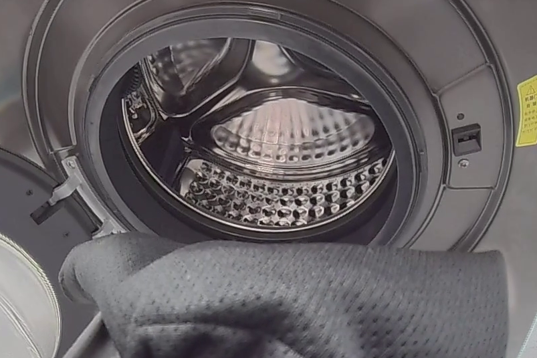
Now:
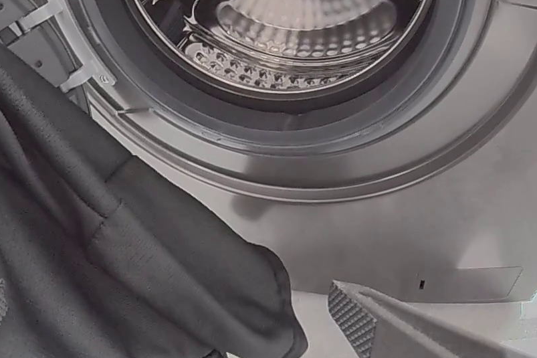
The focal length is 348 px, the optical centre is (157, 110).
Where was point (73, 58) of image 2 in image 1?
[95, 219]
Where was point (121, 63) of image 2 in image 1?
[135, 223]
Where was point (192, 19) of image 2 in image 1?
[189, 139]
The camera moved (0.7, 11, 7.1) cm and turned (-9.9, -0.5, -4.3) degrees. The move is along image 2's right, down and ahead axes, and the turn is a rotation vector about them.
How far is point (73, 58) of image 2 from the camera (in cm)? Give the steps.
Match in image 1: (95, 219)
Lens distortion: small
Without the rotation = (95, 219) rotated by (9.9, 0.5, 4.3) degrees = (95, 151)
Disparity in y = 151 - 58 = 93 px
Pixels from centre = 151 - 110 = 41 px
Depth = (focal length · move down - pixels from centre · move ahead) / disparity = (348 · 11 - 41 · 7.1) / 93 = (3828 - 291.1) / 93 = 3536.9 / 93 = 38.0 cm
